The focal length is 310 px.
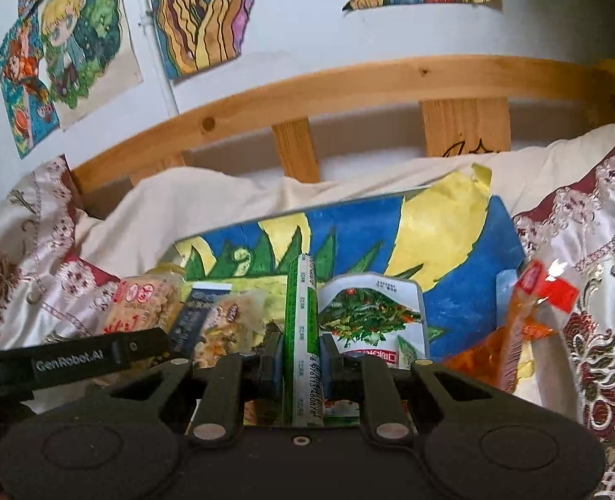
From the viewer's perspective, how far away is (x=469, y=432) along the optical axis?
0.049 metres

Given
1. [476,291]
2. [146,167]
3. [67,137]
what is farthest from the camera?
[67,137]

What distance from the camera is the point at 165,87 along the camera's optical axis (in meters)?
0.428

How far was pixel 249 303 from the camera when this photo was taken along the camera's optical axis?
246 millimetres

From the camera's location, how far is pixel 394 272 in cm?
25.6

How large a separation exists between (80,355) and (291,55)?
432mm

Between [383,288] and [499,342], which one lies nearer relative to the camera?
[499,342]

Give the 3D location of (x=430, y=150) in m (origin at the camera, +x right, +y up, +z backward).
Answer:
(0.153, 0.126, -0.357)

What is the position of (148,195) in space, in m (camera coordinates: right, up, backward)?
(-0.219, 0.077, -0.387)

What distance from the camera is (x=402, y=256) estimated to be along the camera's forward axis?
26.7 centimetres

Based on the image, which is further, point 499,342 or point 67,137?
point 67,137

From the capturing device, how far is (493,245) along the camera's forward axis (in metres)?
0.212

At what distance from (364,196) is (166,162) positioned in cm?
30.8

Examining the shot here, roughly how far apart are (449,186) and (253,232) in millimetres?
209

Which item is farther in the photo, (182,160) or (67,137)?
(67,137)

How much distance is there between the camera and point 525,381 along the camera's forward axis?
0.138 metres

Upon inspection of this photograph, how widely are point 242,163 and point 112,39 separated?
36.8 centimetres

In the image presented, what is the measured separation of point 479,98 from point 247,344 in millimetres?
370

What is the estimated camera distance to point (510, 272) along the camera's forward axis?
0.185 metres

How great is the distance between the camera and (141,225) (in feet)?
1.225

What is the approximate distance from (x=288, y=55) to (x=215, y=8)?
0.145 meters

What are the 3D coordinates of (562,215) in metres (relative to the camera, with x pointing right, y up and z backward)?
(0.219, 0.033, -0.201)

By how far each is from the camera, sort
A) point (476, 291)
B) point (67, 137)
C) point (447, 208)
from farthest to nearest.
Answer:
1. point (67, 137)
2. point (447, 208)
3. point (476, 291)
